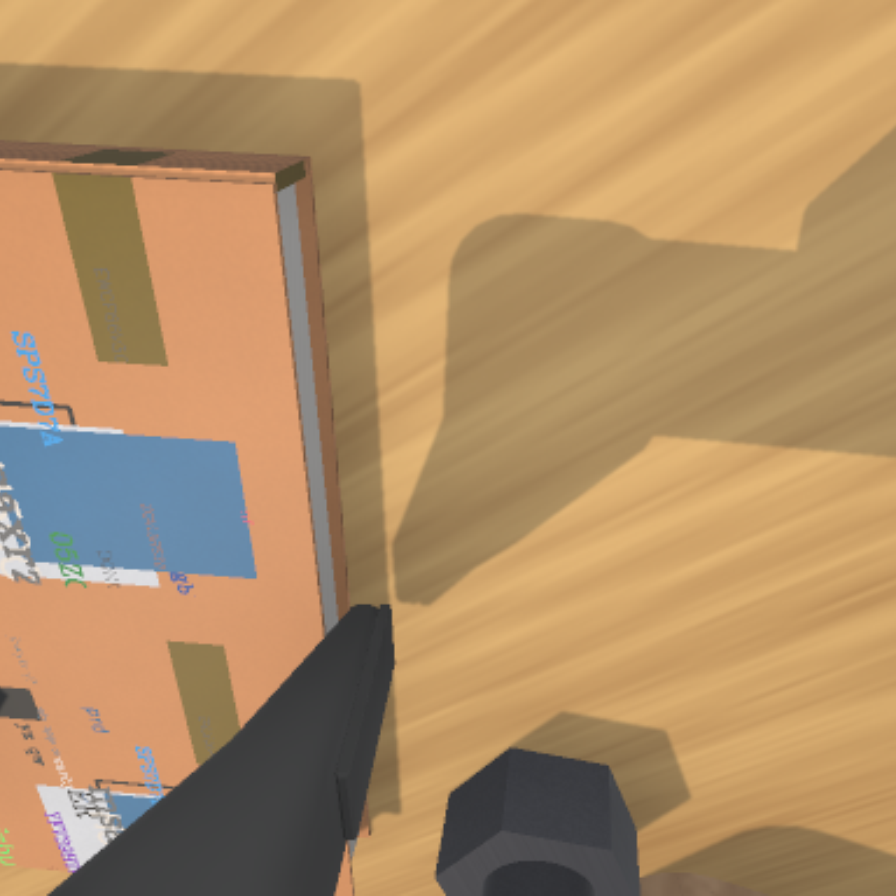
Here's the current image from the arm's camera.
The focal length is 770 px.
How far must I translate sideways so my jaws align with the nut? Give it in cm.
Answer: left 2.0 centimeters
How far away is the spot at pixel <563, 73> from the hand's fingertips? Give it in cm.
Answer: 8.1 centimeters
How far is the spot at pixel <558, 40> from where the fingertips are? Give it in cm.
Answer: 8.5 centimeters
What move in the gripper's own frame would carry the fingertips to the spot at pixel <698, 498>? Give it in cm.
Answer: right 0.3 centimeters, up 2.3 centimeters, forward 0.5 centimeters
